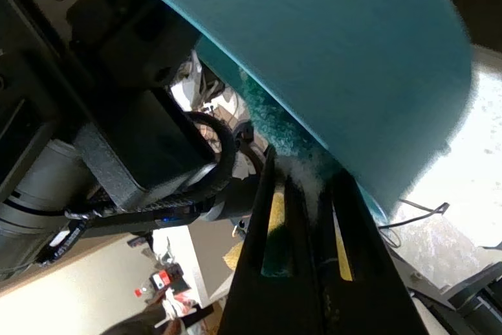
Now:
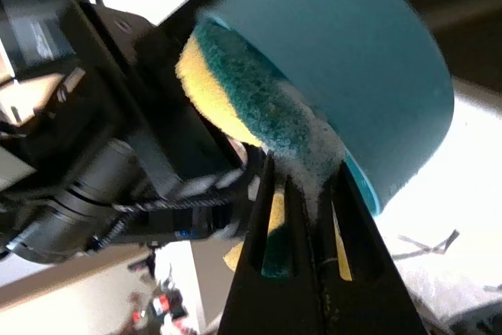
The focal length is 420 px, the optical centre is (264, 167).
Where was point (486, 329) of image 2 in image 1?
[486, 295]
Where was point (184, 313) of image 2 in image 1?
[185, 286]
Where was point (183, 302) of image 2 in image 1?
[184, 275]
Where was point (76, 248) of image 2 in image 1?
[27, 262]
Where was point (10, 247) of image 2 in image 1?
out of view
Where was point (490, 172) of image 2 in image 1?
[491, 142]
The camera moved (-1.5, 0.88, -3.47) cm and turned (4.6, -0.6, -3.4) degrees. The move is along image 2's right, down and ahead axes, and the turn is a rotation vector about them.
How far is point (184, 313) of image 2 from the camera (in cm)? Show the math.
Same point in image 1: (185, 286)
Lens distortion: small
Without the rotation = (185, 286) rotated by (-4.6, 0.6, 3.4) degrees = (179, 318)
Disparity in x = 179 - 184 = -5 px, too small to triangulate
Depth by eye ≈ 204.1 cm
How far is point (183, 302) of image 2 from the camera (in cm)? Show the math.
Same point in image 1: (184, 275)
Lens distortion: small
Without the rotation = (184, 275) rotated by (-4.6, 0.6, 3.4) degrees = (179, 307)
Disparity in y = 307 - 302 = 5 px, too small to triangulate
Depth by eye ≈ 206.0 cm
